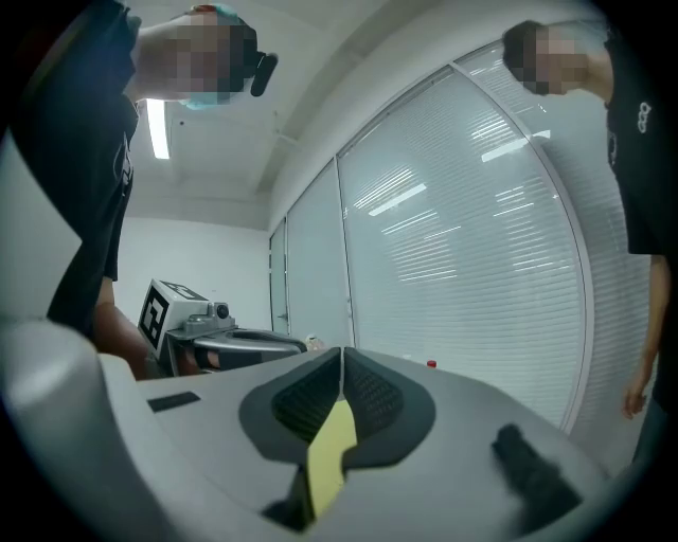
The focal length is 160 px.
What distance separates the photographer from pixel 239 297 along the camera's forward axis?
2.309 m

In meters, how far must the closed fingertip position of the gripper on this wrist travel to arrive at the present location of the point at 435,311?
0.669

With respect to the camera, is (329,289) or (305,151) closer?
(329,289)

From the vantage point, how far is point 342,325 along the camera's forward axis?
1060mm

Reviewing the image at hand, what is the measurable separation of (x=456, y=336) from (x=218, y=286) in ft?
9.540

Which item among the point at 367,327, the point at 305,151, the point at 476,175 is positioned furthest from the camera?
the point at 305,151

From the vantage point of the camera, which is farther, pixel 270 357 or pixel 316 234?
pixel 316 234

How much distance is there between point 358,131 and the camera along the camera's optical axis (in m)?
1.006

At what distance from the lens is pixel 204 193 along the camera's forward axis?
2.295 m

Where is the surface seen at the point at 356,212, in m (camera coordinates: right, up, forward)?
(0.103, 0.383, 1.024)

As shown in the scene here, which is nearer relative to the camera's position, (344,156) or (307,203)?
(344,156)

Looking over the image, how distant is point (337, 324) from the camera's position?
43.50 inches

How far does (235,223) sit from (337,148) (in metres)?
2.292

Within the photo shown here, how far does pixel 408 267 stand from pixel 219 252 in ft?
9.255

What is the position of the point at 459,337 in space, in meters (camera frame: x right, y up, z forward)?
(0.475, -0.271, 0.529)

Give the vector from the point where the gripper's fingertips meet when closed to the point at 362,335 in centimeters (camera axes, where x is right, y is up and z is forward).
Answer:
(14.1, -34.8, 82.9)

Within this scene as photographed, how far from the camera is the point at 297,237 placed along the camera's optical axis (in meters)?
1.734

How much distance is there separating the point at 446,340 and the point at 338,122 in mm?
1918

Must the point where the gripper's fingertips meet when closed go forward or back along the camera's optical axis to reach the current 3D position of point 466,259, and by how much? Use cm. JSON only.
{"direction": "forward", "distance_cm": 42.2}

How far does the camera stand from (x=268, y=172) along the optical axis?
2.595 m

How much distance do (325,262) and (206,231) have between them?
2.457 m

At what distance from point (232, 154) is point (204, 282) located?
218.5 cm

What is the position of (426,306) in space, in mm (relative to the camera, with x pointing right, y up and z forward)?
(379, -163, 653)

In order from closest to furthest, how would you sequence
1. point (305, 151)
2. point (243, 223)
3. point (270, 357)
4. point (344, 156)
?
1. point (270, 357)
2. point (344, 156)
3. point (305, 151)
4. point (243, 223)

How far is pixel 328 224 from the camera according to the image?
1.256m

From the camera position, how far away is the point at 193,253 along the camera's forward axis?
2.046m

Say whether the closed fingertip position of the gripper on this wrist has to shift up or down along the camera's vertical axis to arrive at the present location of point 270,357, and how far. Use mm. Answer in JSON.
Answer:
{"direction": "down", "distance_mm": 23}
